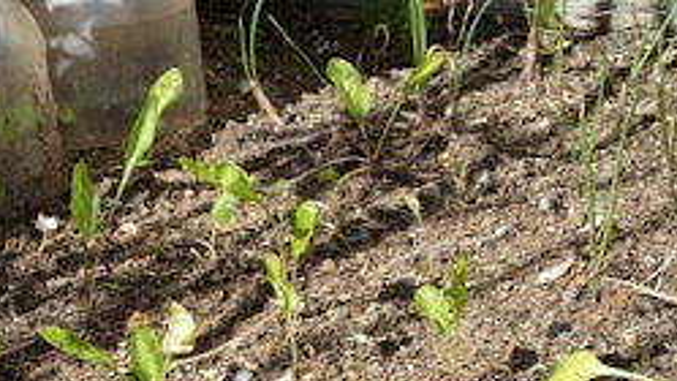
The camera is separated from the lettuce seedling at 129,167 by 1.3 m.
